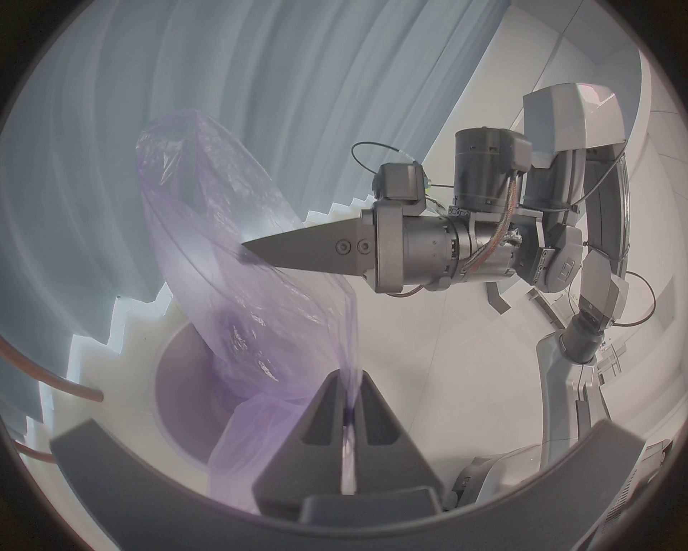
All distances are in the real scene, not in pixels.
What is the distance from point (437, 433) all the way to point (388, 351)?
0.308 m

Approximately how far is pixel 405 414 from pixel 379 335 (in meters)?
0.254

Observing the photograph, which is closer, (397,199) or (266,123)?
(397,199)

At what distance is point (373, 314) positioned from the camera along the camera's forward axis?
25.25 inches

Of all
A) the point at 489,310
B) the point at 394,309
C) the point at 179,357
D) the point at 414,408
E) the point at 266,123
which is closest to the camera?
the point at 179,357

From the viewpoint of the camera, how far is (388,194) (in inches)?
4.58

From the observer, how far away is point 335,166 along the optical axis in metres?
0.706

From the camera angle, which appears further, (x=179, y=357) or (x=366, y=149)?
(x=366, y=149)

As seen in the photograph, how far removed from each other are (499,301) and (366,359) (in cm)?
106.4

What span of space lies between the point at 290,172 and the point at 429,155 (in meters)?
1.753

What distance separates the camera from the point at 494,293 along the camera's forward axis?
1045 mm

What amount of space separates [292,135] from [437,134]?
1751 mm

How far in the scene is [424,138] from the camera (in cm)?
122.2

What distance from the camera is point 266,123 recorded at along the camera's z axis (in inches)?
13.98

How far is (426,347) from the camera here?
625 millimetres

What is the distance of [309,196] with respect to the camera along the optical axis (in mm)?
714

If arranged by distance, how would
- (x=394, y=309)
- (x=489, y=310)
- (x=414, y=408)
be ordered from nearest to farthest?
(x=414, y=408), (x=394, y=309), (x=489, y=310)

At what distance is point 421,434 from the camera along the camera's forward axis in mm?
405

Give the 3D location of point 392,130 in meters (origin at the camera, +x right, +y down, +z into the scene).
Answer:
(0.255, -0.762, 0.797)

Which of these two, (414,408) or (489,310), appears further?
(489,310)

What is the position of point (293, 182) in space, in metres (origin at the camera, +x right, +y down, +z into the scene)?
(-0.173, -0.326, 0.590)

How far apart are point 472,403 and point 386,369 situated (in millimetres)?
402

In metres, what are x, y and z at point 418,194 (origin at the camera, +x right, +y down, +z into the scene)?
(0.052, -0.056, 0.117)
